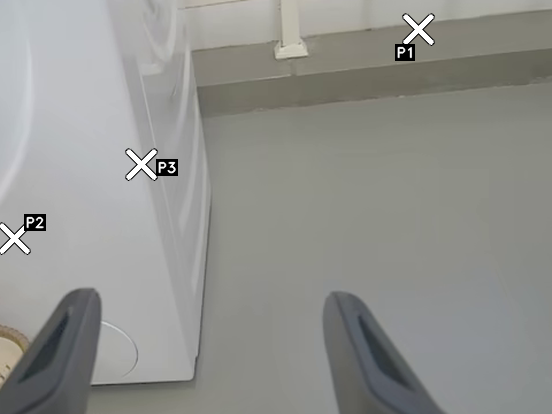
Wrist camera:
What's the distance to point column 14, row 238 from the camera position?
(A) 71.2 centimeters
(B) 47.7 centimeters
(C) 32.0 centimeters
B
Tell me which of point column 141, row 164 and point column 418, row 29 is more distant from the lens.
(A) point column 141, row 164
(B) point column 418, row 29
B
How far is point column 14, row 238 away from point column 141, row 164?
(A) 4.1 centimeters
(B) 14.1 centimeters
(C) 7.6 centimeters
B
